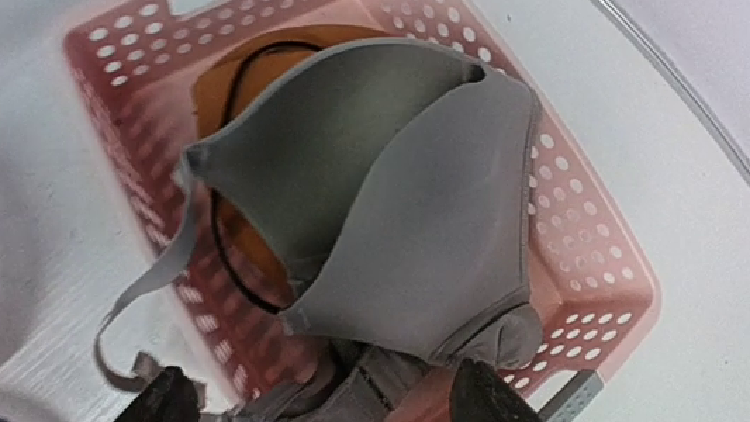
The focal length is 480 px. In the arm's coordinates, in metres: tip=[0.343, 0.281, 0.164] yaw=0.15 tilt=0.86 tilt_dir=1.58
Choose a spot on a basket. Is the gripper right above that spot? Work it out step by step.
Basket: at (583, 231)
Going straight down, the gripper lands at: (277, 357)
Gap right in the picture ≈ 0.167 m
Gap up in the picture ≈ 0.060 m
Picture right, in the arm's axes = (cos(yaw), sin(yaw)) = (cos(0.15), sin(0.15)) = (0.989, 0.149)
Picture up, in the arm's axes = (-sin(yaw), cos(yaw)) = (-0.149, 0.989)
Move = gap right × picture right + gap up × picture up = 0.167 × (0.989, 0.149) + 0.060 × (-0.149, 0.989) = (0.156, 0.084) m
Target = tip + move = (0.343, 0.281) + (0.156, 0.084) = (0.499, 0.365) m
Distance to move = √(0.156² + 0.084²) = 0.177 m
Lined up (within 0.02 m)? 0.177 ≥ 0.02, so no
